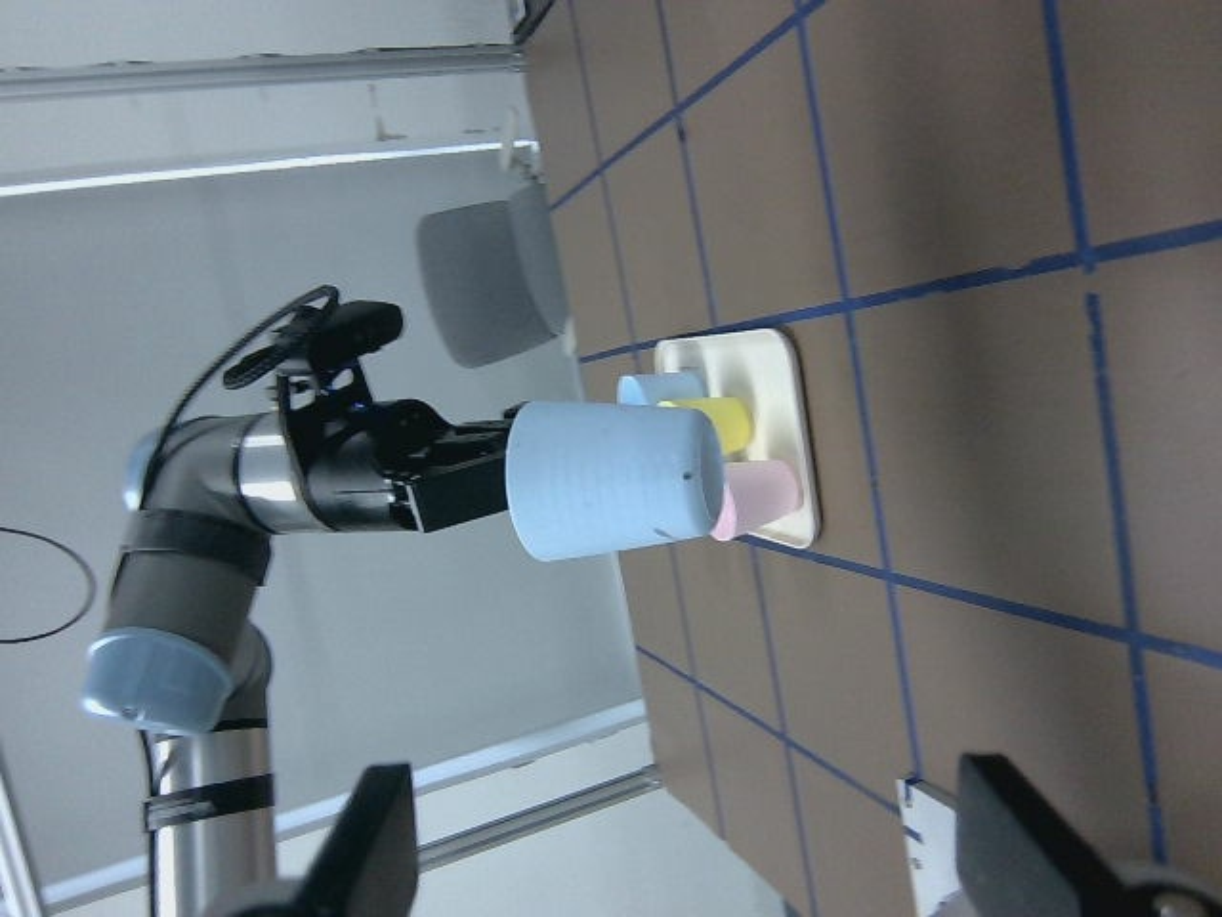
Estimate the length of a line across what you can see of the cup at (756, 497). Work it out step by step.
Actual size ≈ 6.7 cm
Edges: (756, 461), (756, 528)
Size in pixels = 528 - 461 = 67 px
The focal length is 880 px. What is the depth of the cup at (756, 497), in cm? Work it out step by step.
Depth = focal length · actual size / size in pixels = 880 · 6.7 / 67 = 88.0 cm
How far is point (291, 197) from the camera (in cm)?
214.7
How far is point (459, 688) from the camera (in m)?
2.093
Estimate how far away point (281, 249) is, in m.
2.150
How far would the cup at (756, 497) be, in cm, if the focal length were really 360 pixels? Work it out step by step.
Depth = focal length · actual size / size in pixels = 360 · 6.7 / 67 = 36.0 cm
